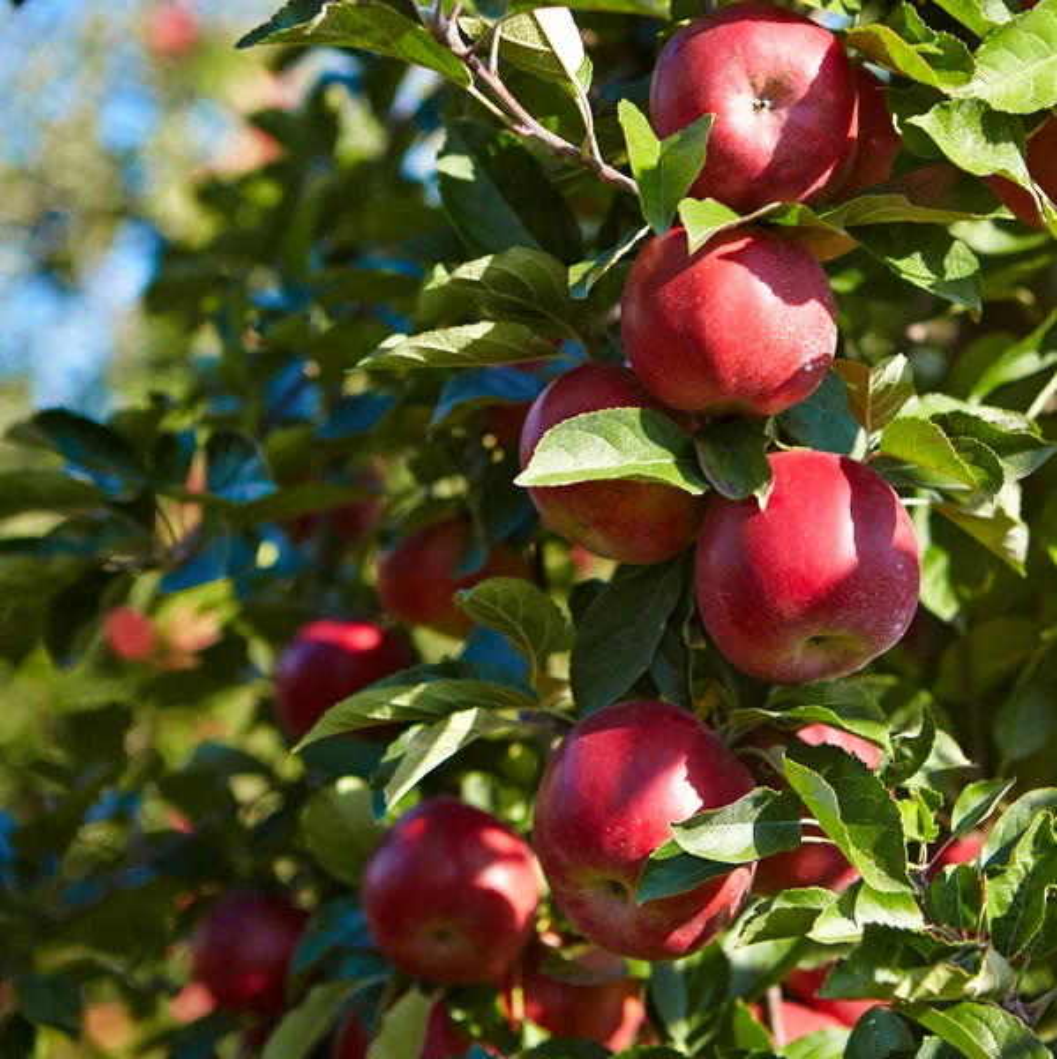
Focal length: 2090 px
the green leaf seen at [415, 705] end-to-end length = 8.1 centimetres
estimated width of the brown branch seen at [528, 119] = 0.7 centimetres
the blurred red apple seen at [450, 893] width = 6.9 centimetres
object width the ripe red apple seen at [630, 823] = 7.0 centimetres
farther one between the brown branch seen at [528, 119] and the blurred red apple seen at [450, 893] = the blurred red apple
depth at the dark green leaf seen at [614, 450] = 62.7 centimetres
